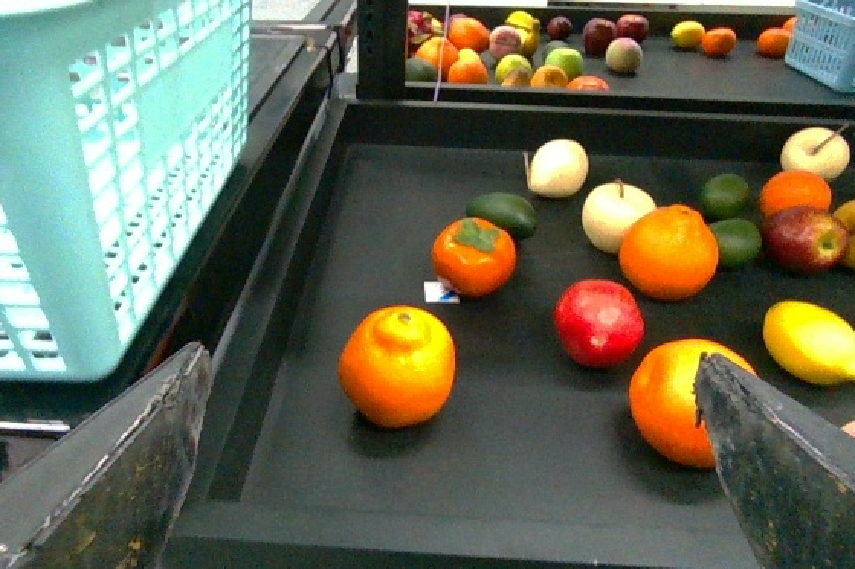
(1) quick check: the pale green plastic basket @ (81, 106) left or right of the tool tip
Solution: left
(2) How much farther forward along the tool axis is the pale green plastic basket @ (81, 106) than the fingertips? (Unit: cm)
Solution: 18
